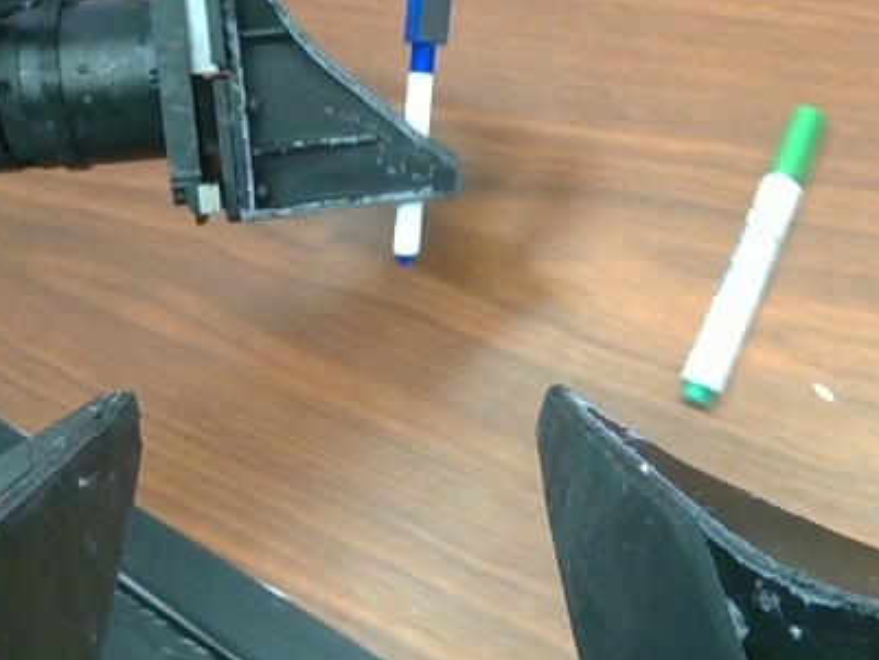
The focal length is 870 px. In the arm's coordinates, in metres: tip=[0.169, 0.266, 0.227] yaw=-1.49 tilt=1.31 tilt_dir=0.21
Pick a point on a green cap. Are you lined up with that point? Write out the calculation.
Green cap: at (803, 132)
Going straight down, the gripper lands at: (592, 556)
Error right in the image ≈ 0.099 m
Error up in the image ≈ 0.148 m
Image right, in the arm's axes = (cos(yaw), sin(yaw)) = (cos(-1.49), sin(-1.49)) = (0.081, -0.997)
Image up, in the arm's axes = (-sin(yaw), cos(yaw)) = (0.997, 0.081)
Move = error right × image right + error up × image up = 0.099 × (0.081, -0.997) + 0.148 × (0.997, 0.081) = (0.156, -0.087) m
Goal = tip + move = (0.169, 0.266) + (0.156, -0.087) = (0.325, 0.179) m
Distance to move = √(0.156² + (-0.087)²) = 0.179 m
Lined up (within 0.02 m)? 0.179 ≥ 0.02, so no
